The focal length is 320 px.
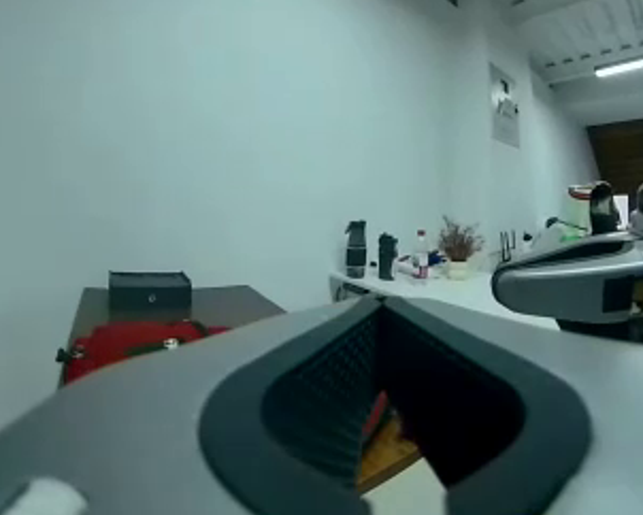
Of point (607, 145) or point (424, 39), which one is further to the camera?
point (607, 145)

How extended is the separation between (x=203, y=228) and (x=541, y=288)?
45.98 inches

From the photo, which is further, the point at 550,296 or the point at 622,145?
the point at 622,145

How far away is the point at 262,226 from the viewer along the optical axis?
131.5 cm

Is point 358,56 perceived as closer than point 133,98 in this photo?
No

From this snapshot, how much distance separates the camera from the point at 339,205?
4.949 ft

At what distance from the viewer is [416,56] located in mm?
1662

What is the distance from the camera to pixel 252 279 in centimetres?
132.8

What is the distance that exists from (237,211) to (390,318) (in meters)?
1.200

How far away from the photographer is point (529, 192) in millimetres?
2282

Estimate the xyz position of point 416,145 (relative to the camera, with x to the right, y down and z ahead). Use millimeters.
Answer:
(558, -642, 1753)

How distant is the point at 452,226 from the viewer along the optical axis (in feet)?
4.662

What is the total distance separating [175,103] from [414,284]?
3.804 ft

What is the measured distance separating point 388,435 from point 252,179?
1.022 m

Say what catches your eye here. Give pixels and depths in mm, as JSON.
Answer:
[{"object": "red backpack", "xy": [130, 345], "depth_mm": 457}]

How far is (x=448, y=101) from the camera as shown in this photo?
1893 millimetres

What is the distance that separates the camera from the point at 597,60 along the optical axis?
2.526m

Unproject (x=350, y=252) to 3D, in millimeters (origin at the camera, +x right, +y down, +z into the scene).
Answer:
(122, -20, 1410)
